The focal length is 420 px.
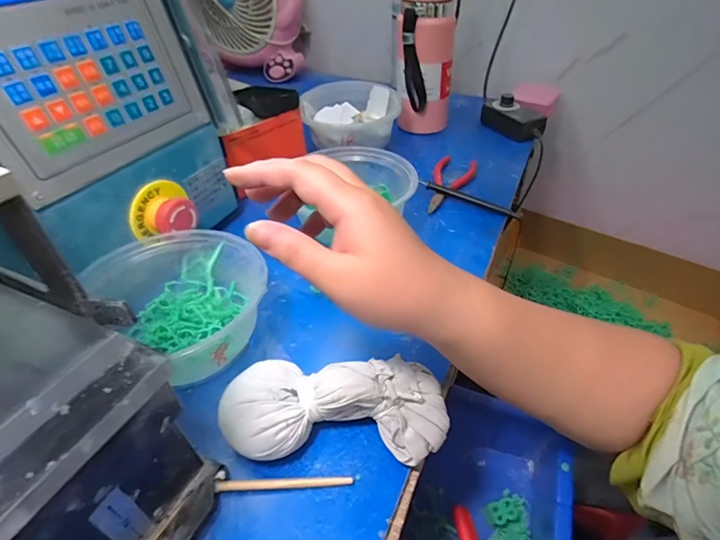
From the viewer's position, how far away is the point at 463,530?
1.141ft

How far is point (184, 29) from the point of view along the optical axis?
15.19 inches

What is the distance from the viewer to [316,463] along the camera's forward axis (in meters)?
0.269

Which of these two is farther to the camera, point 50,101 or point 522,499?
point 522,499

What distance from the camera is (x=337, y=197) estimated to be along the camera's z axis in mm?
211

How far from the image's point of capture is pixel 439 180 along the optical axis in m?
0.511

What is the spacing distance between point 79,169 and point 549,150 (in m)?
0.787

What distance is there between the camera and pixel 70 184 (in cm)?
31.1

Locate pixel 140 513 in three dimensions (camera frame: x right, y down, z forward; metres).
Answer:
(-0.108, 0.123, 0.223)

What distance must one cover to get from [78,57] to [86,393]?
10.43 inches

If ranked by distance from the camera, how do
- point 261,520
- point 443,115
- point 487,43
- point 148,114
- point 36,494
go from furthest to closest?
point 487,43 > point 443,115 > point 148,114 > point 261,520 > point 36,494

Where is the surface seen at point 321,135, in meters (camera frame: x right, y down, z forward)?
(-0.046, -0.172, 0.540)

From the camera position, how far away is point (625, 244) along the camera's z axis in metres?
0.698

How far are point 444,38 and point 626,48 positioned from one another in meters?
0.353

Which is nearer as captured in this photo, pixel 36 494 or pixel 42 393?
pixel 36 494

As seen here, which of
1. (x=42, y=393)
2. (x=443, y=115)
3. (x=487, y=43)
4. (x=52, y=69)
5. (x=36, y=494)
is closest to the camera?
(x=36, y=494)

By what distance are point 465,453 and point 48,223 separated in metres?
0.389

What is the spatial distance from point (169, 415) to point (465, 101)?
2.239ft

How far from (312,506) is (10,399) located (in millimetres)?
169

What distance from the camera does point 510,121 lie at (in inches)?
23.26

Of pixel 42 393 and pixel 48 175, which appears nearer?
pixel 42 393

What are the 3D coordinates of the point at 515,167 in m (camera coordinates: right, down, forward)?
(0.208, -0.136, 0.534)

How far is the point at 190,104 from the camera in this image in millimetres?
382
